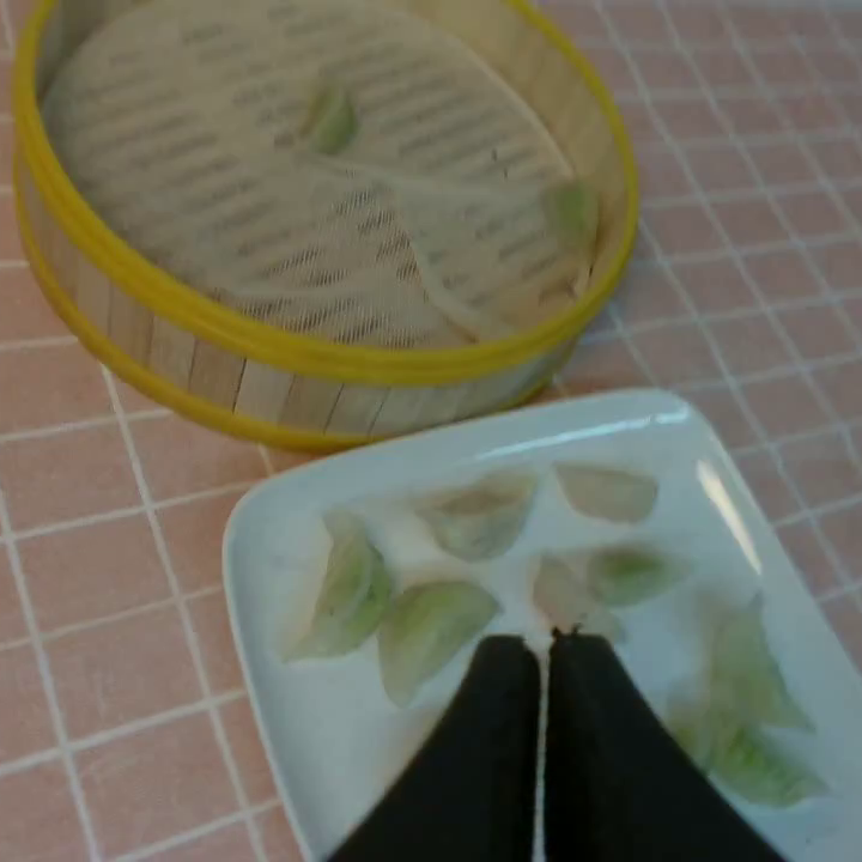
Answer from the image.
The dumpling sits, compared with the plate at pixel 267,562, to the right in the photo.
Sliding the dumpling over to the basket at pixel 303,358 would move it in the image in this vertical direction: up.
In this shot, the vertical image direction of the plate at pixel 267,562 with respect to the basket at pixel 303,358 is down.
